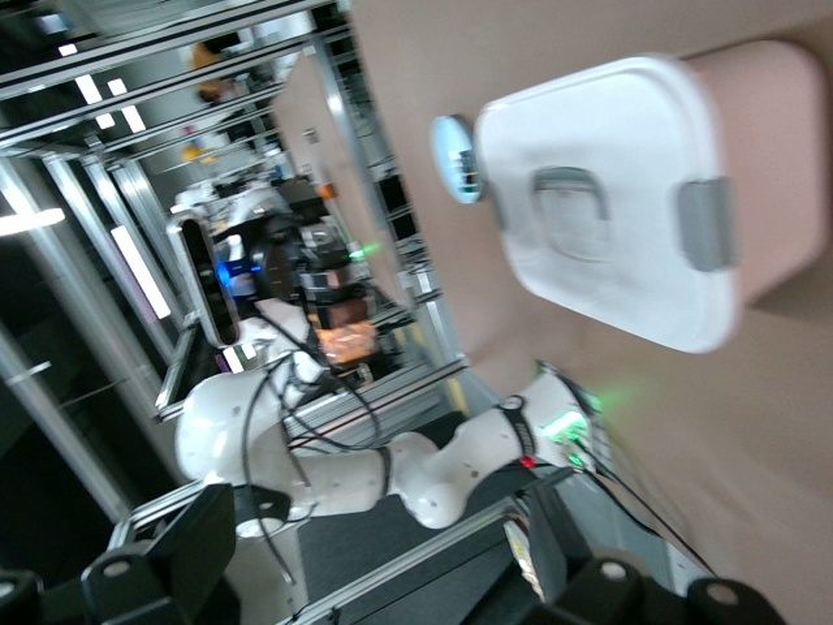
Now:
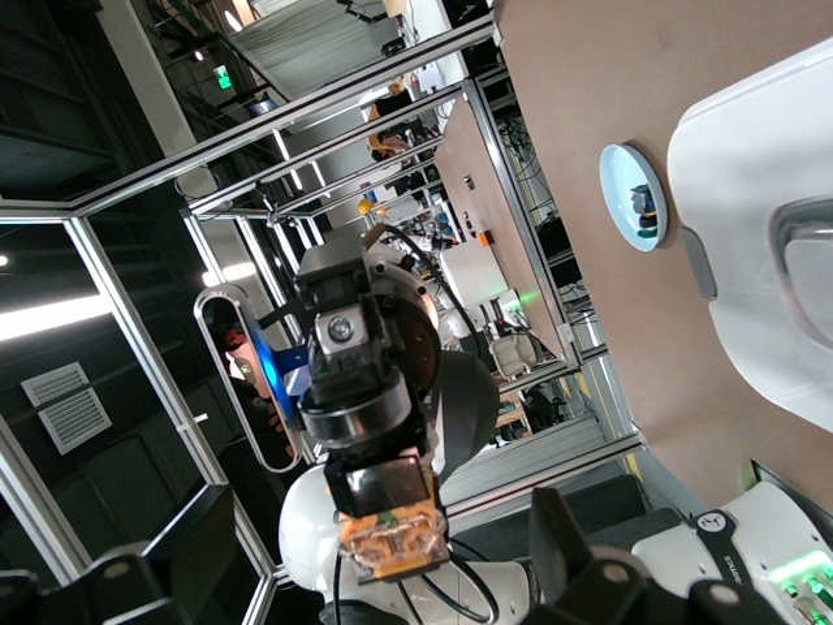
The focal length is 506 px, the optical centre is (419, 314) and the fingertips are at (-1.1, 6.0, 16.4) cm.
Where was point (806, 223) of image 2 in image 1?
[552, 180]
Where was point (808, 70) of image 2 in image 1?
[560, 91]
